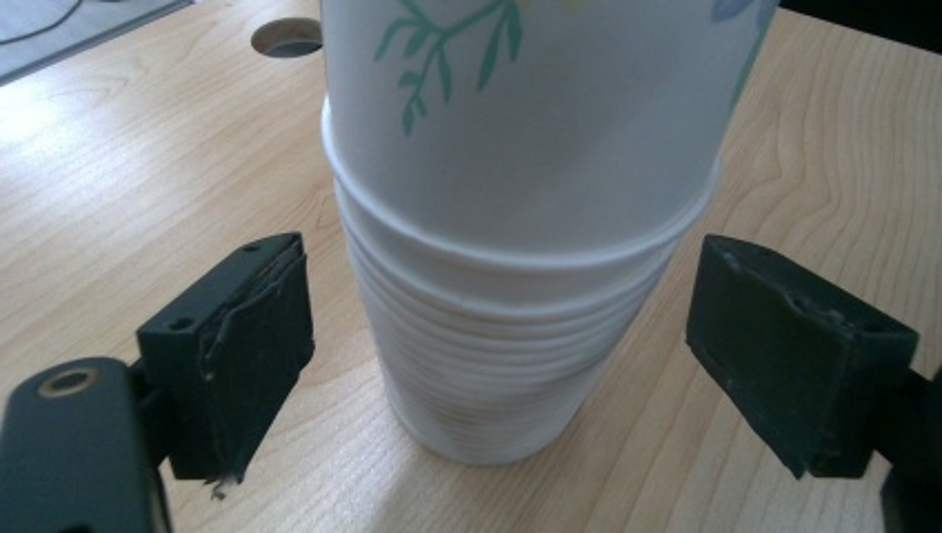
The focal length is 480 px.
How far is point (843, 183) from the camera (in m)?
0.25
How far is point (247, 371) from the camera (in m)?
0.08
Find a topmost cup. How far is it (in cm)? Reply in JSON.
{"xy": [532, 114], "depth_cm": 5.7}
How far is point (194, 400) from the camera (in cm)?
7.0
